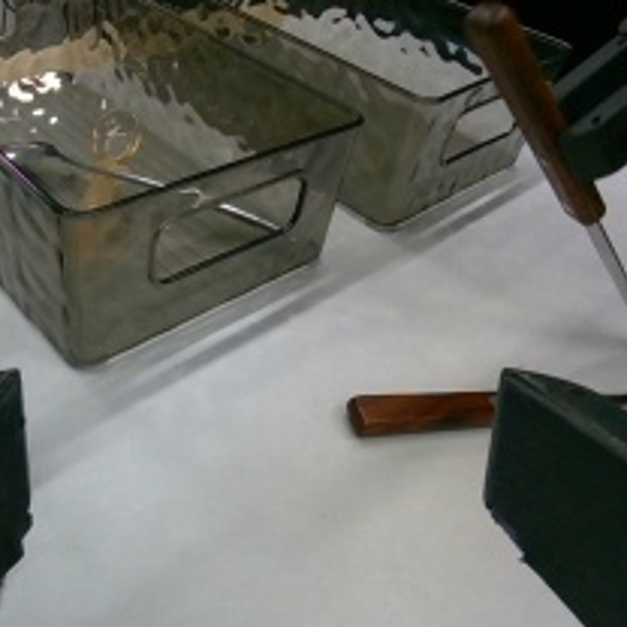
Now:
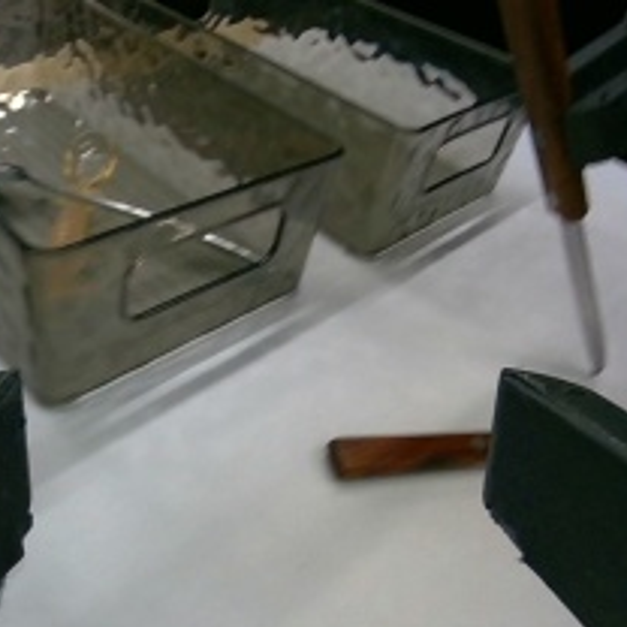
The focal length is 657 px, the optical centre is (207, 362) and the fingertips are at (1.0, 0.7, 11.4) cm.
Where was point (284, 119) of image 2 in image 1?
[304, 91]
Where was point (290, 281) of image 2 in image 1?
[312, 251]
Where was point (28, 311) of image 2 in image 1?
[61, 274]
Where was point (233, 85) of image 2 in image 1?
[254, 60]
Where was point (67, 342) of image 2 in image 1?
[98, 304]
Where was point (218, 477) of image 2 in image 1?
[242, 433]
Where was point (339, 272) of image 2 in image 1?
[359, 243]
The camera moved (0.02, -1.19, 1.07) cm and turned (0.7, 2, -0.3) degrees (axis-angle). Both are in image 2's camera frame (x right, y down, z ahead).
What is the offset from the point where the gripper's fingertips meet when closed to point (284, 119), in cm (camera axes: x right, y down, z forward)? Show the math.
Match in image 1: (304, 91)
Lens distortion: small
Without the rotation = (304, 91) rotated by (-0.7, -2, 0.3) degrees = (282, 102)
Parallax in y = 102 - 119 = -17 px
Pixels from centre = 102 - 362 = -260 px
Depth = (focal length * move down - pixels from centre * move ahead) / parallax = (657 * (-1.19) - (-260) * 1.07) / (-17) = (-781.83 - (-278.2)) / (-17) = -503.63 / (-17) = 29.6 cm
Right of the camera ≈ 3.5 cm
Down from the camera ≈ -11.1 cm
Offset = (right, down, depth) - fingertips = (3.5, -11.1, 29.6) - (1.0, 0.7, 11.4) = (2.5, -11.8, 18.2) cm
Would closing now pinch that exact spot? no
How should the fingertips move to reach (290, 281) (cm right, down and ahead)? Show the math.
Match in image 1: (312, 251)
Lens distortion: small
Without the rotation = (312, 251) rotated by (-0.7, -2, 0.3) degrees = (289, 260)
Parallax in y = 260 - 281 = -21 px
Pixels from centre = 260 - 362 = -102 px
Depth = (focal length * move down - pixels from centre * move ahead) / parallax = (657 * (-1.19) - (-102) * 1.07) / (-21) = (-781.83 - (-109.14)) / (-21) = -672.69 / (-21) = 32.0 cm
Right of the camera = (x - centre x) * depth / focal length = (290 - 207) * 32.0 / 657 = 4.0 cm
Down from the camera = (y - centre y) * depth / focal length = (281 - 362) * 32.0 / 657 = -3.9 cm
Offset = (right, down, depth) - fingertips = (4.0, -3.9, 32.0) - (1.0, 0.7, 11.4) = (3.0, -4.6, 20.6) cm
Would closing now pinch that exact spot? no
